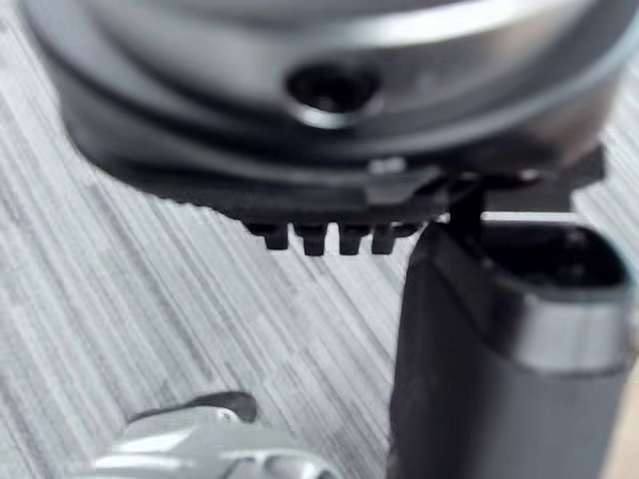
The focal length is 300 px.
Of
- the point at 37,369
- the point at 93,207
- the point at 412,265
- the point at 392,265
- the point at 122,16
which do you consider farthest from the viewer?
the point at 392,265

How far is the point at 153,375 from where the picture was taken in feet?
1.59

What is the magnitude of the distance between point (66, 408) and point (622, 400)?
2.061ft

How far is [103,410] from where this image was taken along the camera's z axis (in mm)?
456

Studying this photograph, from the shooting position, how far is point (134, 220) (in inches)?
21.12

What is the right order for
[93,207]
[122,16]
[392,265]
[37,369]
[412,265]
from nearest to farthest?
[122,16] < [412,265] < [37,369] < [93,207] < [392,265]

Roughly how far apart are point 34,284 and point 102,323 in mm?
120

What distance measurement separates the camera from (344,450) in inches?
21.37

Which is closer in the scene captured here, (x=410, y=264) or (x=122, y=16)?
(x=122, y=16)

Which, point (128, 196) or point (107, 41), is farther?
point (128, 196)

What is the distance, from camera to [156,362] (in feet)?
1.61

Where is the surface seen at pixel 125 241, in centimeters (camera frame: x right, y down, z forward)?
(-36.5, -3.2, 52.4)

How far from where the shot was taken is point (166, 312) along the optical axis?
0.51 m

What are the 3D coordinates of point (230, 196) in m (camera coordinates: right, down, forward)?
(-0.018, -0.011, 0.053)

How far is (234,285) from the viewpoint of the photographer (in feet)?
1.83

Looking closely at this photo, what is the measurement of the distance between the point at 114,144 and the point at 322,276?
569mm

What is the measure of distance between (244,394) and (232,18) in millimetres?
560

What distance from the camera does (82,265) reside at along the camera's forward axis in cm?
49.6

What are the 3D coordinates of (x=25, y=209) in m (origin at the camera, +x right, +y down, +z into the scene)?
(-0.514, -0.086, 0.491)

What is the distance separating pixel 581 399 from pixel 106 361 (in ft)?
1.97

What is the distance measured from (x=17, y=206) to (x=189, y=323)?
1.129 ft

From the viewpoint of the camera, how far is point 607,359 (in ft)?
0.13

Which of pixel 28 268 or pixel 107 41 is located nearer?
pixel 107 41
